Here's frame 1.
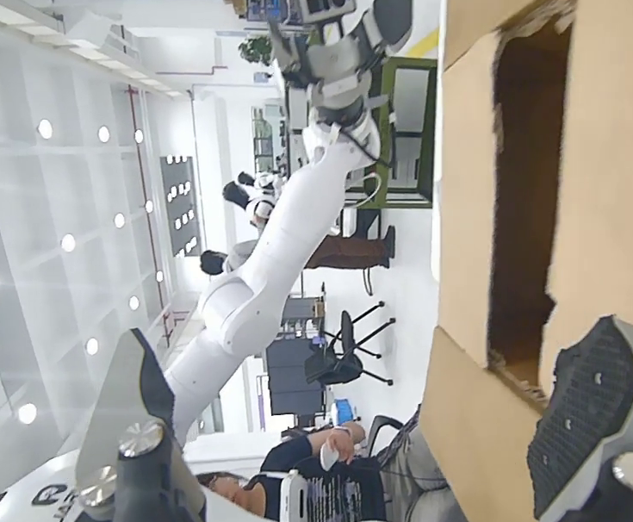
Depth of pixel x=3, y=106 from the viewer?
4.98 metres

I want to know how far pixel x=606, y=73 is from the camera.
0.17 metres

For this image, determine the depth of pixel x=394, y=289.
3.31 metres

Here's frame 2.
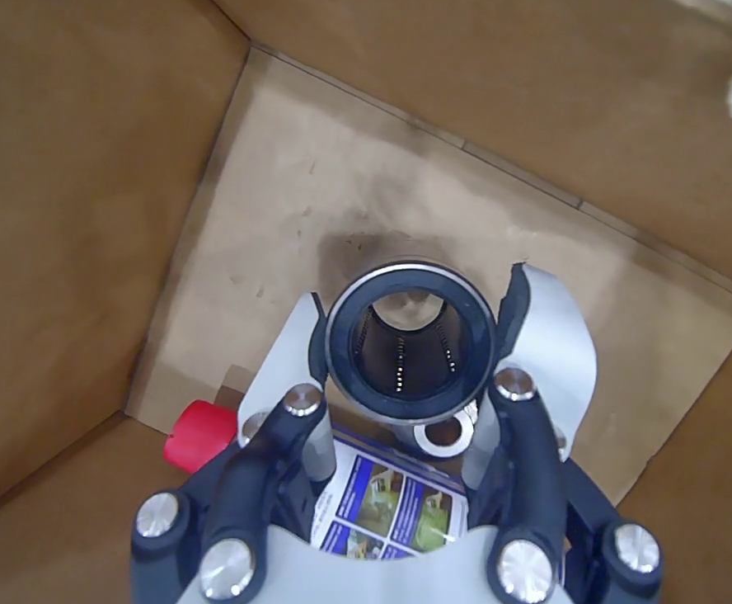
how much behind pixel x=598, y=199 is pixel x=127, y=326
0.04 metres

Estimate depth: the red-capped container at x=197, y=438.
0.19 metres

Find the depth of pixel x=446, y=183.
0.19 metres

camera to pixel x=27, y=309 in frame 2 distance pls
0.14 metres

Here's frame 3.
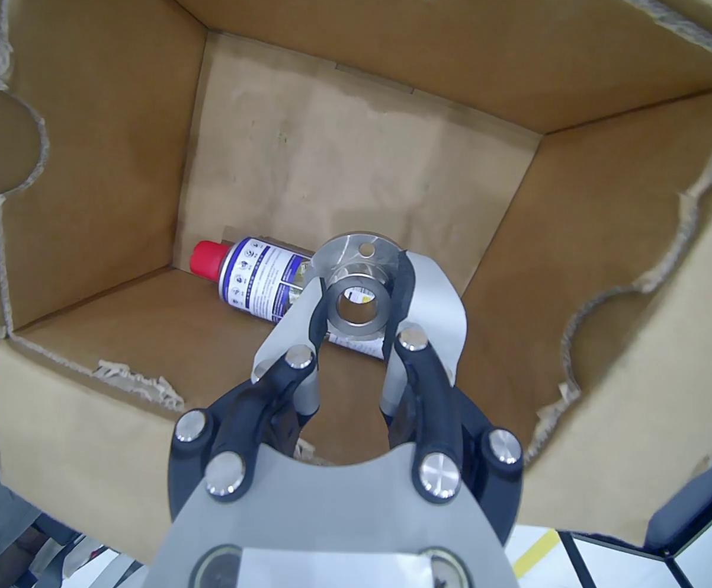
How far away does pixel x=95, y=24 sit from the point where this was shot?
0.12 metres

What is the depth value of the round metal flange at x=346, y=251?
0.12 metres

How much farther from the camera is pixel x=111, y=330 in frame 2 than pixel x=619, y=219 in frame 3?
0.07 metres

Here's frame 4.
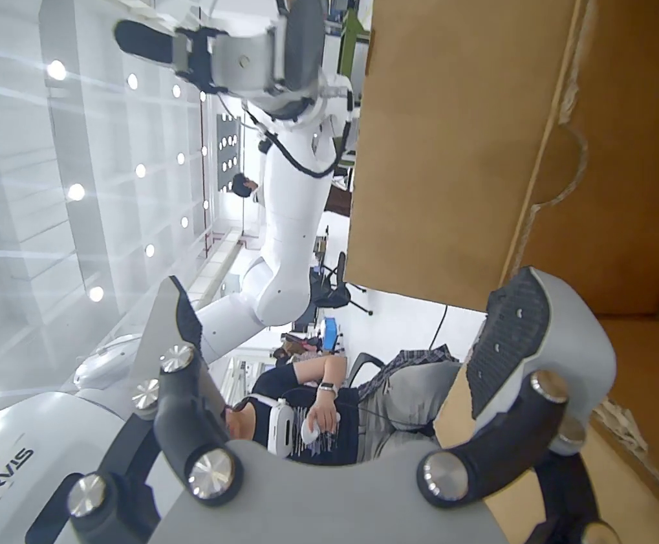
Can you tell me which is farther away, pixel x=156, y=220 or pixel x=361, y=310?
pixel x=156, y=220

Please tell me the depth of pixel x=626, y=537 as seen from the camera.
0.11 metres

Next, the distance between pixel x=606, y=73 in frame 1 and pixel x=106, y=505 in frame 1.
0.23 metres

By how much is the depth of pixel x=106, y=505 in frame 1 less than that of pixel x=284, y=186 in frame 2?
0.12 metres

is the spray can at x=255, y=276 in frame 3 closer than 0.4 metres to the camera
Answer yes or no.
yes

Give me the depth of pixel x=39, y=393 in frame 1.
5.00 metres

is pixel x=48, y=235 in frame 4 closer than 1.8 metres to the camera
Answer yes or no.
no

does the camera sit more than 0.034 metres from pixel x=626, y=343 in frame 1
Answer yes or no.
yes

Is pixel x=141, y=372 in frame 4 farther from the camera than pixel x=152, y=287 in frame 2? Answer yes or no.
no

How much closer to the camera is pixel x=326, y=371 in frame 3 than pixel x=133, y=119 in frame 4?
4.71 metres

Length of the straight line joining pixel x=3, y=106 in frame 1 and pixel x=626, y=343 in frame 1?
6.28 metres

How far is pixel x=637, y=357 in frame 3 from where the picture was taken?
0.11 metres

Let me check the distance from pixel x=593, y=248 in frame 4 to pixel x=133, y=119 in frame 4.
6.30 metres

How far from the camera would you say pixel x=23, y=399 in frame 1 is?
4.81 metres

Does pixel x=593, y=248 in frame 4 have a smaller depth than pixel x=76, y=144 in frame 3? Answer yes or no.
no

